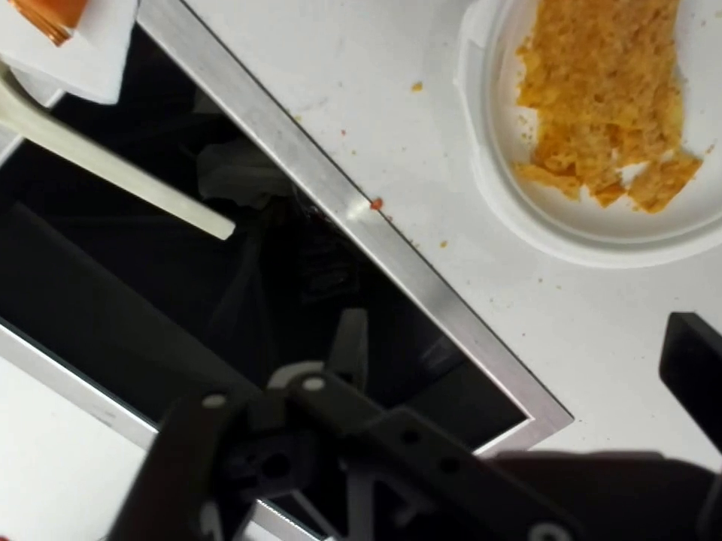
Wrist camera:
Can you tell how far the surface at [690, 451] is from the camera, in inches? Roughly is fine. 12
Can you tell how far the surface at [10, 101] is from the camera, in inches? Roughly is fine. 9
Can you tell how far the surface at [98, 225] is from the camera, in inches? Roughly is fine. 10
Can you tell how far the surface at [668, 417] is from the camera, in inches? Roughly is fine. 11
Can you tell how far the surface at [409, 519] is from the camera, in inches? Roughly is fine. 3
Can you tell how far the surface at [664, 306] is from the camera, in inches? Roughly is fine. 10
